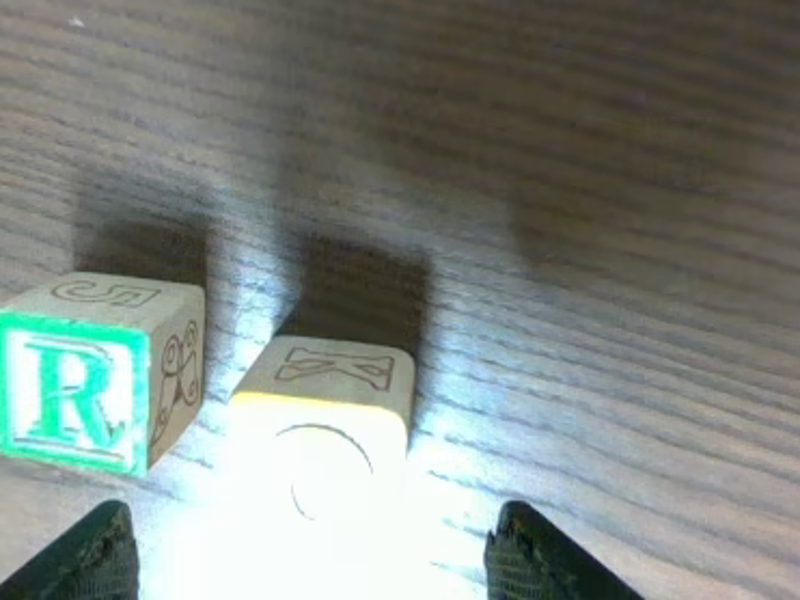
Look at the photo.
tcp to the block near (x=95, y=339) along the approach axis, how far The forward offset of the block near (x=95, y=339) from the gripper's fingertips along the gripper's pointing direction is 1.3 inches.
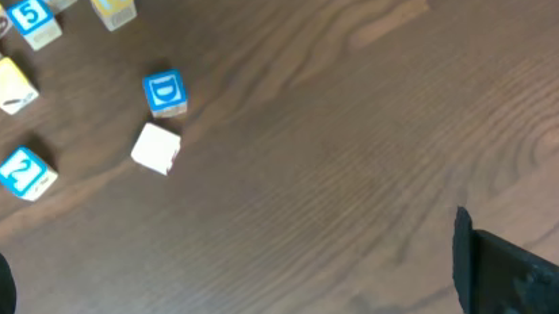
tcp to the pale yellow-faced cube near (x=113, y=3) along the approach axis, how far The forward offset of the pale yellow-faced cube near (x=113, y=3) from the gripper's fingertips along the gripper's pointing direction is 12.9 inches.
